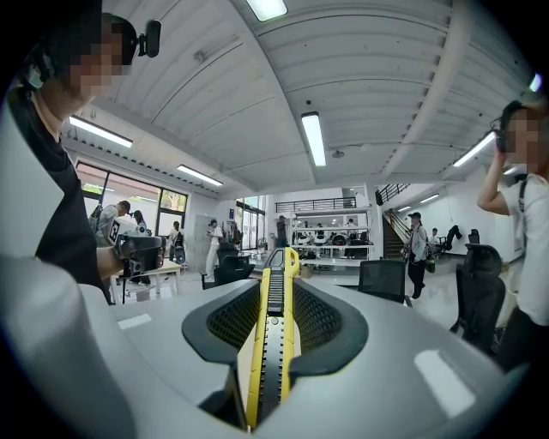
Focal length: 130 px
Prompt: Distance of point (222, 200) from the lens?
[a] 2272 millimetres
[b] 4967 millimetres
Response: b

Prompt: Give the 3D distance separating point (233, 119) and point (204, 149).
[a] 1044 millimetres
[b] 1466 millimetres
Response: a

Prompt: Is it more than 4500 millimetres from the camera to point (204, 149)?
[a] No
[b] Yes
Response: a

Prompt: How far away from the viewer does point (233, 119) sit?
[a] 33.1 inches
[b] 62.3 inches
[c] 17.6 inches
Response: b

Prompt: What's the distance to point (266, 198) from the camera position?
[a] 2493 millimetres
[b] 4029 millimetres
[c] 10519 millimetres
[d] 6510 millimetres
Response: d

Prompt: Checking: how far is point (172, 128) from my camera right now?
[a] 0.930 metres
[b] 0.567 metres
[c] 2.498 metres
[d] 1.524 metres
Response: d

